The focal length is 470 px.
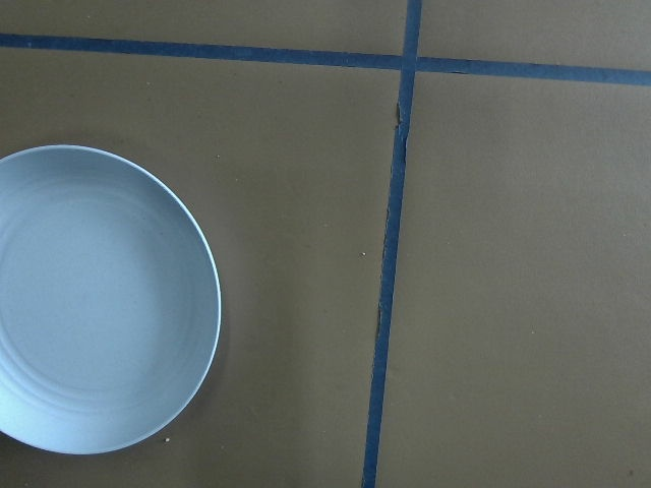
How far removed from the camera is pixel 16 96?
14.19 inches

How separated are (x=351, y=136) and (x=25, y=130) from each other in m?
0.252

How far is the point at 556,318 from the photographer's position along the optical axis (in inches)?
13.77

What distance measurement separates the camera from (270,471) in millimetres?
371

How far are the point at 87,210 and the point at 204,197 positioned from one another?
3.49 inches

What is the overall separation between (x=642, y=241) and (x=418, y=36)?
0.728 ft

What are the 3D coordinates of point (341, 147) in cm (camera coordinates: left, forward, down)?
(-1.2, 34.9, -7.0)

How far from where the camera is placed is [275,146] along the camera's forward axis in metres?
0.352

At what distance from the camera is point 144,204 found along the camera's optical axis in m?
0.351

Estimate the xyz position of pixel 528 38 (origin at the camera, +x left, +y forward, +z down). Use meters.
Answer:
(-0.145, 0.335, -0.146)

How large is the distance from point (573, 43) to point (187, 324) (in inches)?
13.75

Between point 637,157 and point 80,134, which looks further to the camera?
point 80,134

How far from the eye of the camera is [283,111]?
349 mm

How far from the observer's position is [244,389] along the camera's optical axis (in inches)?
14.49

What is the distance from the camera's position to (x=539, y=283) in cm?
34.9

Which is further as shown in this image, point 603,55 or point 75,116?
point 75,116

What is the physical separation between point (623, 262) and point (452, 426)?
0.176m

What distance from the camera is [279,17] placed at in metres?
0.344

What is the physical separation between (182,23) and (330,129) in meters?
0.135

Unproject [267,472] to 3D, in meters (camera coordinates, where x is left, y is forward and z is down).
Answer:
(0.047, 0.372, 0.183)
